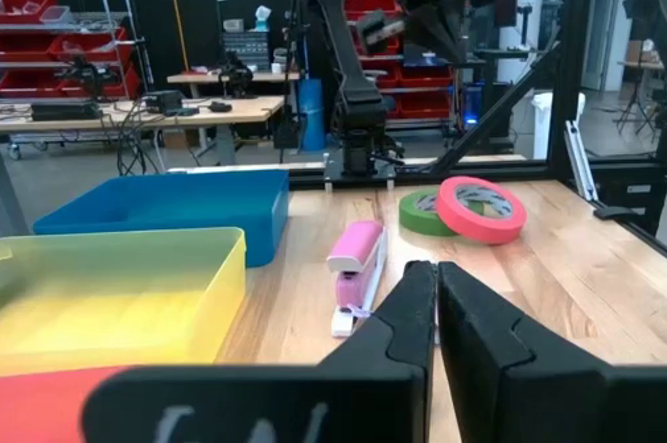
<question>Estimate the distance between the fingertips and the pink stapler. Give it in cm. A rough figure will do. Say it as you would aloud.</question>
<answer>Twenty-four centimetres.</answer>
